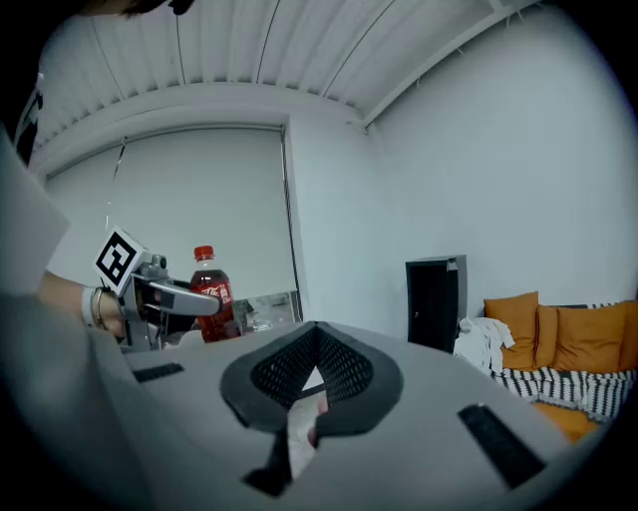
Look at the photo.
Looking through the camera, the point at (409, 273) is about 109 centimetres away.
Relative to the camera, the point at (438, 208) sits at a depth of 108 centimetres.
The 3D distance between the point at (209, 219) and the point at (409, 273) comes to 162 centimetres.
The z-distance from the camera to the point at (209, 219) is 100 centimetres.
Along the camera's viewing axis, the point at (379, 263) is 140 centimetres out.
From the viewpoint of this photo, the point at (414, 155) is 117 centimetres away.
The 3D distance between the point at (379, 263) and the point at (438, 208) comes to 74 centimetres.
